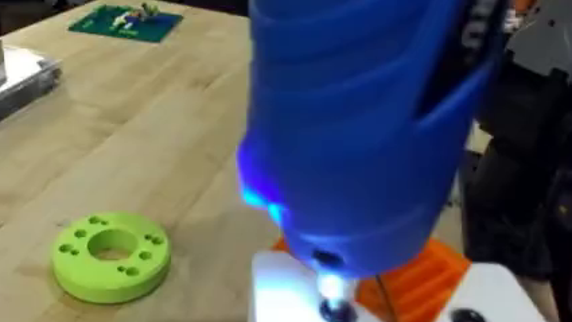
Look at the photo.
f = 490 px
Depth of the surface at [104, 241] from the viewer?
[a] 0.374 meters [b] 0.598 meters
a
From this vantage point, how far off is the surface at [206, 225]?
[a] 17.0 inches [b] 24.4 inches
a
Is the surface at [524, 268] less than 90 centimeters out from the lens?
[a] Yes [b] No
a
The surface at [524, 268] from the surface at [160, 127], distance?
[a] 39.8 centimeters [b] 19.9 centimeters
a
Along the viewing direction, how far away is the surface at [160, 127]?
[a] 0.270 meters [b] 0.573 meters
b
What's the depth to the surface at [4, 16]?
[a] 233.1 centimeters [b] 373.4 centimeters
a
